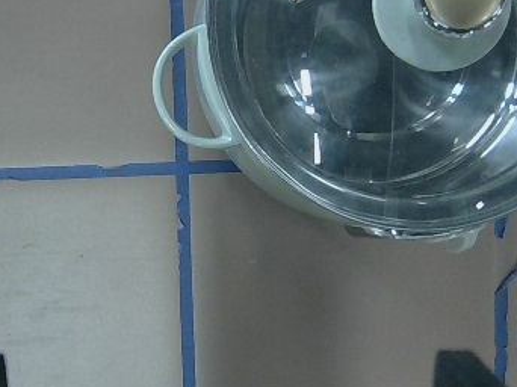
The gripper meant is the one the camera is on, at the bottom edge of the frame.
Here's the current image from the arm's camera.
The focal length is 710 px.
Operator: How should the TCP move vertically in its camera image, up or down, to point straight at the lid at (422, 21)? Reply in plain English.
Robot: I'd say up.
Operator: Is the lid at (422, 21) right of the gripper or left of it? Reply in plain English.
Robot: Right.
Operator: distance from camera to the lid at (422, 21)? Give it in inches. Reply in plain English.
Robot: Looks like 13.4 inches.
